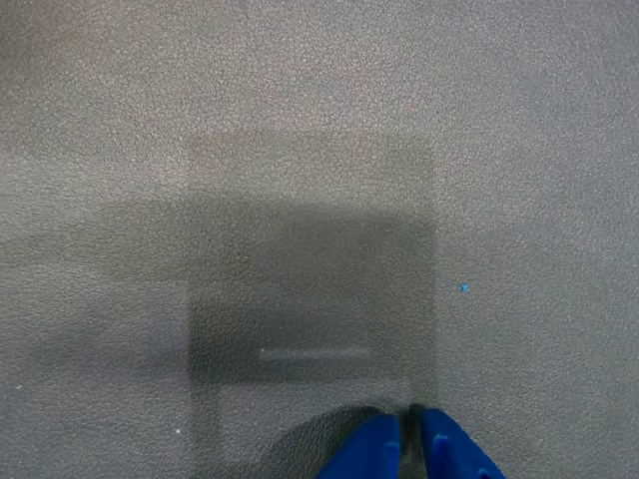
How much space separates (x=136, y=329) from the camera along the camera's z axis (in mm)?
101

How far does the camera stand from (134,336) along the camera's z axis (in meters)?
0.101

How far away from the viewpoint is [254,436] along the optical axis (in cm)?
10.4

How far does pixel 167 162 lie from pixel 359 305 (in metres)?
0.072

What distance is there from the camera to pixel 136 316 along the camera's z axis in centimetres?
10.1

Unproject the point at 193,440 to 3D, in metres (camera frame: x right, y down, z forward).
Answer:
(-0.037, 0.058, 0.103)

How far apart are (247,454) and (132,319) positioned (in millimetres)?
52

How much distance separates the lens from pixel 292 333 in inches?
4.13

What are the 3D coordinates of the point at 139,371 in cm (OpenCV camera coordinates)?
(-5.2, 3.7, 10.1)

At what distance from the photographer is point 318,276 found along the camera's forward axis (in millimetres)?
106

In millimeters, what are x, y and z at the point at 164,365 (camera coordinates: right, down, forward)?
(-45, 36, 102)

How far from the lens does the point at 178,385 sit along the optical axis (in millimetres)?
102

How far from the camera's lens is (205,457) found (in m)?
0.103

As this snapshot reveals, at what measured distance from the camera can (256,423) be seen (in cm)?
10.4
